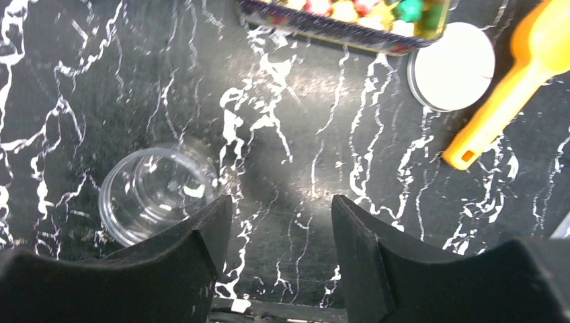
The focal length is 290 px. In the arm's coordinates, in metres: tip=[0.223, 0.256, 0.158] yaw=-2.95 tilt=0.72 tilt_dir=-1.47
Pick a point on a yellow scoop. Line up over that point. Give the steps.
Yellow scoop: at (541, 37)
Going straight down, the gripper lands at: (270, 162)
Error right in the image ~ 0.239 m
Error up in the image ~ 0.112 m
Image right, in the arm's axes = (cos(yaw), sin(yaw)) = (cos(-2.95), sin(-2.95)) = (-0.982, -0.190)
Image up, in the arm's axes = (-sin(yaw), cos(yaw)) = (0.190, -0.982)
Move = error right * image right + error up * image up = 0.239 * (-0.982, -0.190) + 0.112 * (0.190, -0.982) = (-0.213, -0.155) m
Target = tip + move = (0.223, 0.256) + (-0.213, -0.155) = (0.010, 0.101) m
Distance to move = sqrt((-0.213)**2 + (-0.155)**2) = 0.263 m
Lined up to begin with (within 0.02 m)? 0.263 >= 0.02, so no
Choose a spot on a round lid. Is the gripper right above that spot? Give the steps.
Round lid: at (452, 65)
Going straight down, the gripper lands at: (270, 162)
Error right in the image ~ 0.177 m
Error up in the image ~ 0.092 m
Image right, in the arm's axes = (cos(yaw), sin(yaw)) = (cos(-2.95), sin(-2.95)) = (-0.982, -0.190)
Image up, in the arm's axes = (-sin(yaw), cos(yaw)) = (0.190, -0.982)
Move = error right * image right + error up * image up = 0.177 * (-0.982, -0.190) + 0.092 * (0.190, -0.982) = (-0.156, -0.124) m
Target = tip + move = (0.223, 0.256) + (-0.156, -0.124) = (0.067, 0.132) m
Distance to move = sqrt((-0.156)**2 + (-0.124)**2) = 0.199 m
Lined up (within 0.02 m)? 0.199 >= 0.02, so no
